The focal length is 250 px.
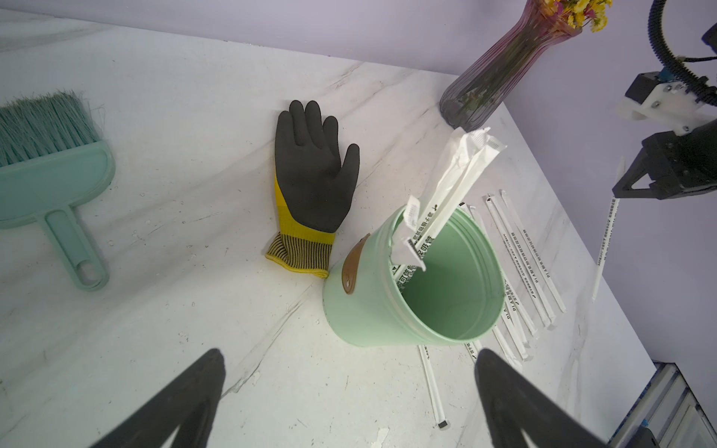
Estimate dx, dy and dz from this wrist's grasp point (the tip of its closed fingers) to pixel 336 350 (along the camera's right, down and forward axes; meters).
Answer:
(-0.018, 0.085, 0.186)

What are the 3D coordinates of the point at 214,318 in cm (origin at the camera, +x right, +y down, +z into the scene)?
(-13.7, 9.1, 24.9)

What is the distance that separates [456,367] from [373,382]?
124 millimetres

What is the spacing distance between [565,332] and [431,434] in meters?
0.322

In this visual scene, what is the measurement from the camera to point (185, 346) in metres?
0.233

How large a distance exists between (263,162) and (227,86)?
0.121 metres

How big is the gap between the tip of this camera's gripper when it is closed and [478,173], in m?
0.141

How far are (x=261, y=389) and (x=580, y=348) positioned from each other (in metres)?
0.526

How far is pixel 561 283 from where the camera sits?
19.06 inches

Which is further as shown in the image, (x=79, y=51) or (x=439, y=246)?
(x=79, y=51)

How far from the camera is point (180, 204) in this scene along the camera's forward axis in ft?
0.903

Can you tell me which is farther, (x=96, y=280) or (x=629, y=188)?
(x=629, y=188)

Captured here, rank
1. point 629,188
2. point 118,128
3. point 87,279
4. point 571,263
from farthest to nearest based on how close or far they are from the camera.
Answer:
point 571,263 > point 629,188 > point 118,128 > point 87,279

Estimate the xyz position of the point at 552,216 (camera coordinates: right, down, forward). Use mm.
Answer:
(444, -9, 559)

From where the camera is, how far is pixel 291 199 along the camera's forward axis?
306 millimetres

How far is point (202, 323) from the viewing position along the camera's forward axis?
24.3cm

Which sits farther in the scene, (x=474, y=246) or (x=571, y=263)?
(x=571, y=263)

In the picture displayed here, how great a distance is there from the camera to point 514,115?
702 millimetres

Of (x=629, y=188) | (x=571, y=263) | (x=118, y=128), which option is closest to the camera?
(x=118, y=128)

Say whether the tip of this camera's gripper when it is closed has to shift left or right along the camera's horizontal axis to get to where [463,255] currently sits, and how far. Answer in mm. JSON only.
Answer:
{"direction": "right", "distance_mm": 104}

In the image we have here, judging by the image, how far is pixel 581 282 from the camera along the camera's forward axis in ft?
1.678

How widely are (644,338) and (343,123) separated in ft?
2.542

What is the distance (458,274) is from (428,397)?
0.163 meters

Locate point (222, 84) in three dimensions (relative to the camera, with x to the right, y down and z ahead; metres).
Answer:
(-0.181, -0.179, 0.352)

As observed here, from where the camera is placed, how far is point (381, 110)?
1.528 feet

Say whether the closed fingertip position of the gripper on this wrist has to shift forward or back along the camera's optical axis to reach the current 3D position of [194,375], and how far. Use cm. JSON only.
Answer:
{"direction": "back", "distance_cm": 1.7}

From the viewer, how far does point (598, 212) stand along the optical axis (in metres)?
0.578
